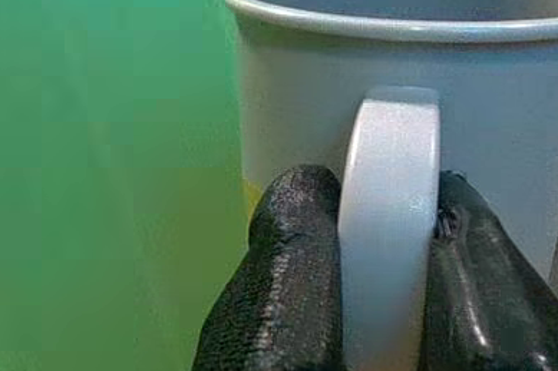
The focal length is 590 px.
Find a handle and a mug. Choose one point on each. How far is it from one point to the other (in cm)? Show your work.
Handle: pixel (389, 202), depth ~ 7.3 cm
Mug: pixel (389, 79), depth ~ 9.4 cm
Difference across the image ~ 1.8 cm
Depth difference = 9.4 - 7.3 = 2.1 cm
Straight-line distance = sqrt(difference across the image**2 + depth difference**2) = sqrt(1.8**2 + 2.1**2) = 2.8 cm
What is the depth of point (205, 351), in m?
0.06
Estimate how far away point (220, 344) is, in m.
0.06
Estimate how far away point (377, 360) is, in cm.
7.7
